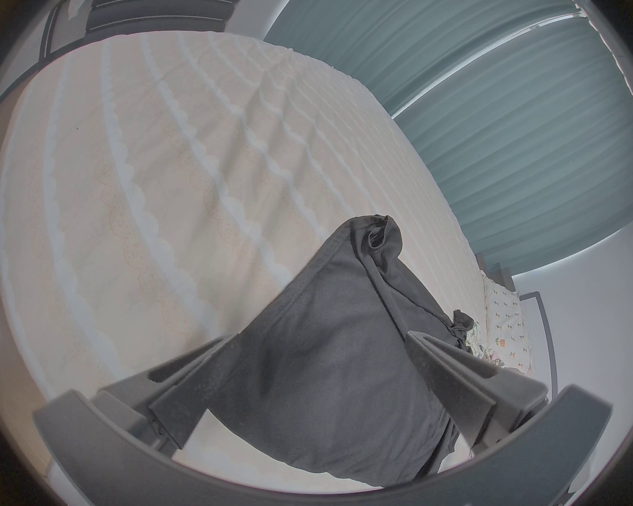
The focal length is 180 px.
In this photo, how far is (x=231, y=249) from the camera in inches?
5.71

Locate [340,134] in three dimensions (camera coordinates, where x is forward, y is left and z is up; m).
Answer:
(0.342, -0.052, 0.256)

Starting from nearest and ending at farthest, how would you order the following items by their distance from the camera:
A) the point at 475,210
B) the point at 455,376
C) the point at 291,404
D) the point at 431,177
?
the point at 455,376
the point at 291,404
the point at 431,177
the point at 475,210

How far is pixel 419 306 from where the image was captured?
0.979 ft

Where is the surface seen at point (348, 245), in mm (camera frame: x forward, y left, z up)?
(232, -42, 10)

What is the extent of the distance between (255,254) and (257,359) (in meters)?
0.088

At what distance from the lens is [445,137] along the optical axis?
98.4 cm

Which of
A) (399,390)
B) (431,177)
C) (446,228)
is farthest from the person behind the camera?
(431,177)

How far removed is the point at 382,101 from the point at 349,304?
61.11 inches

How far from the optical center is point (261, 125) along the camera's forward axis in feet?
0.686

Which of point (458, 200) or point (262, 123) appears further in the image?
point (458, 200)

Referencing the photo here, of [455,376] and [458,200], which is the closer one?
[455,376]

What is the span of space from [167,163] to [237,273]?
0.405ft

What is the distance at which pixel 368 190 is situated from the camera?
1.054 ft

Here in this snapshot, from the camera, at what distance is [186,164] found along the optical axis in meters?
0.137

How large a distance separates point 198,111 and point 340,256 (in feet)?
0.827

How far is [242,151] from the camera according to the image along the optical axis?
179mm

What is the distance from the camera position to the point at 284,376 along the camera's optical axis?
13.3 centimetres

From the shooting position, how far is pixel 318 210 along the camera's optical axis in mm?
222

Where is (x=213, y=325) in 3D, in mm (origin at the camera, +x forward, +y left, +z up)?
(118, 76, -54)

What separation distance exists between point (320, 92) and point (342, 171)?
306 mm

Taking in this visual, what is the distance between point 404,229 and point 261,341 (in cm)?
35.3

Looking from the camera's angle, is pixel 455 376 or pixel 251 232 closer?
pixel 455 376
